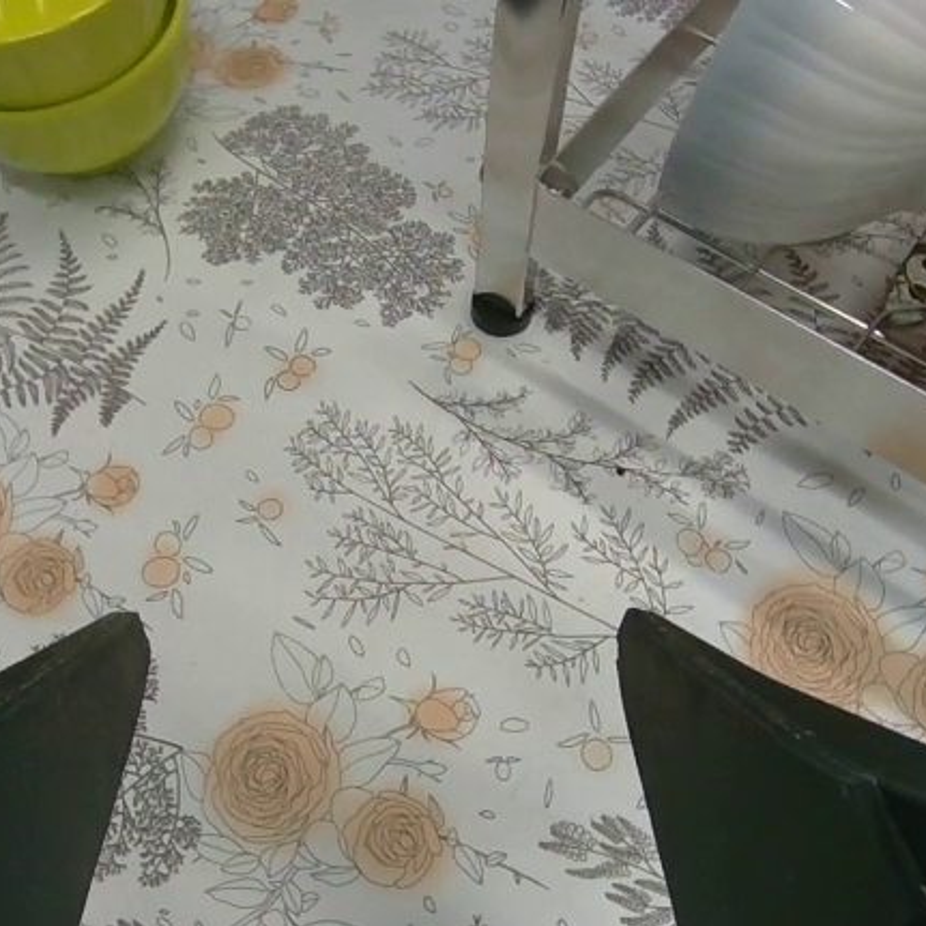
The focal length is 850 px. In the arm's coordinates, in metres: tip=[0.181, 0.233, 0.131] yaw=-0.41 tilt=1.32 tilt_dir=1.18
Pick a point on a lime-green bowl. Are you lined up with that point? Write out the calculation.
Lime-green bowl: pixel (22, 54)
Spot straight below the gripper: (413, 754)
Offset right in the picture ~ -0.123 m
Offset up in the picture ~ 0.214 m
Picture right, in the arm's axes = (cos(yaw), sin(yaw)) = (cos(-0.41), sin(-0.41)) = (0.917, -0.399)
Picture up, in the arm's axes = (-sin(yaw), cos(yaw)) = (0.399, 0.917)
Move = offset right * picture right + offset up * picture up = -0.123 * (0.917, -0.399) + 0.214 * (0.399, 0.917) = (-0.027, 0.245) m
Target = tip + move = (0.181, 0.233) + (-0.027, 0.245) = (0.154, 0.478) m
Length of the move = sqrt((-0.027)**2 + 0.245**2) = 0.246 m
Lined up (within 0.02 m)? 0.246 >= 0.02, so no
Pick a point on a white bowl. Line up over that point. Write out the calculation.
White bowl: pixel (838, 112)
Spot straight below the gripper: (413, 754)
Offset right in the picture ~ 0.109 m
Offset up in the picture ~ 0.128 m
Picture right, in the arm's axes = (cos(yaw), sin(yaw)) = (cos(-0.41), sin(-0.41)) = (0.917, -0.399)
Picture up, in the arm's axes = (-sin(yaw), cos(yaw)) = (0.399, 0.917)
Move = offset right * picture right + offset up * picture up = 0.109 * (0.917, -0.399) + 0.128 * (0.399, 0.917) = (0.151, 0.074) m
Target = tip + move = (0.181, 0.233) + (0.151, 0.074) = (0.332, 0.307) m
Length of the move = sqrt(0.151**2 + 0.074**2) = 0.168 m
Lined up before moving (within 0.02 m)? 0.168 >= 0.02, so no
